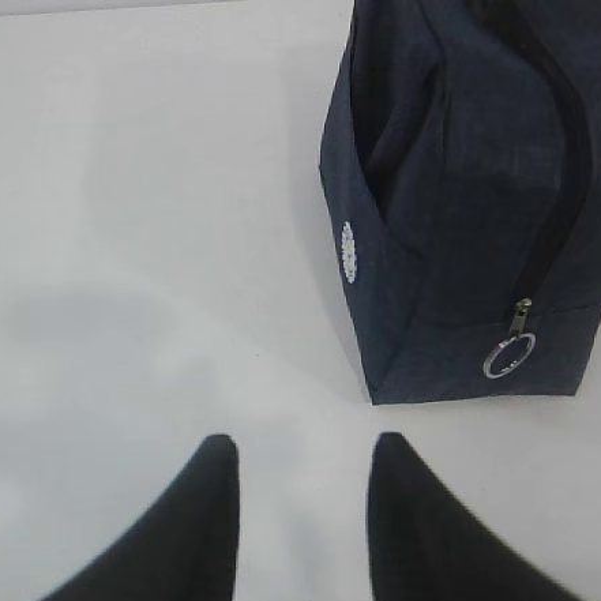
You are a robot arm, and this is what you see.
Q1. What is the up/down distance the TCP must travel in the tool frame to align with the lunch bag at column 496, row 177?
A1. Looks like 24mm up.

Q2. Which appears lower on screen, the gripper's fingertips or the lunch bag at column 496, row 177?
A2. The gripper's fingertips are lower in the camera image.

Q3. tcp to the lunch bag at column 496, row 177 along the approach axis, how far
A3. Around 165mm to go.

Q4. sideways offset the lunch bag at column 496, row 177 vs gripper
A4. 78mm to the right, more or less.

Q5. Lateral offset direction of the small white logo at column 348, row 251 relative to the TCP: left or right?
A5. Right!

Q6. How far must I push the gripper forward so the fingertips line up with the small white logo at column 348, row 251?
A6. The small white logo at column 348, row 251 is 266mm ahead.

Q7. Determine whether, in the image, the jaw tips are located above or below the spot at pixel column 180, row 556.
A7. In the image, the jaw tips are above the spot at pixel column 180, row 556.

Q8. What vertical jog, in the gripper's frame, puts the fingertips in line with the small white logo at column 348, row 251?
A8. You'd move 36mm down.

